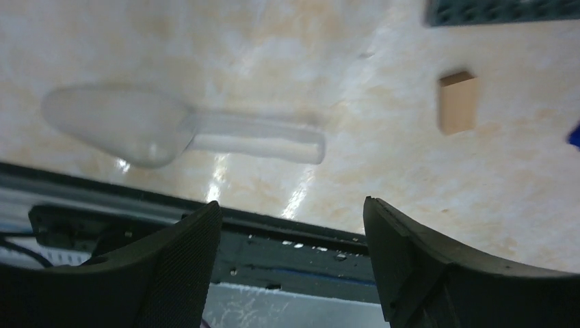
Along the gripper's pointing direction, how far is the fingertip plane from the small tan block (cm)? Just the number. 11.2
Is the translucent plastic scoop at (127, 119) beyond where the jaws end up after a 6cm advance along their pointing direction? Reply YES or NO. YES
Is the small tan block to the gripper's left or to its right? right
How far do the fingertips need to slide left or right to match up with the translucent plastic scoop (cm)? left by 14.2
